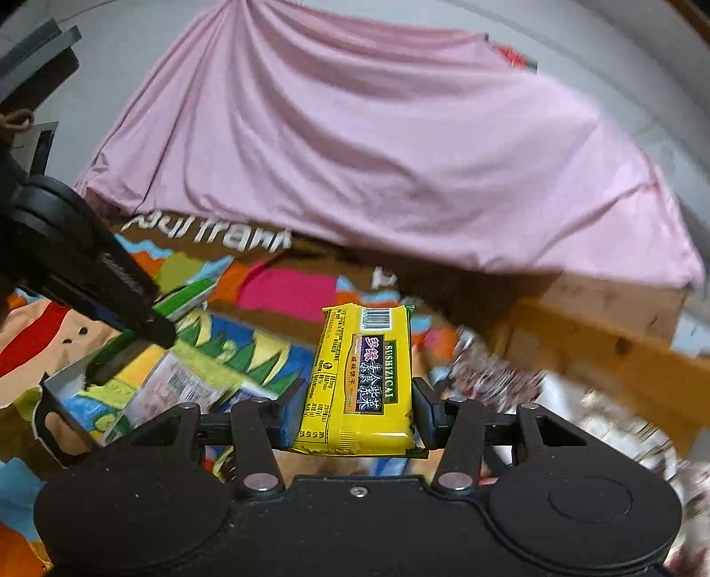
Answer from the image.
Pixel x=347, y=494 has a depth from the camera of 5.4 cm.
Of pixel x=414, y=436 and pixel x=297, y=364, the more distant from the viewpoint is pixel x=297, y=364.
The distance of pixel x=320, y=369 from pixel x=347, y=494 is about 8.9 cm.
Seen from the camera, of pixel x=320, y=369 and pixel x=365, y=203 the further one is pixel x=365, y=203.
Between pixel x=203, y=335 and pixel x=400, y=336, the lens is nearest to pixel x=400, y=336.
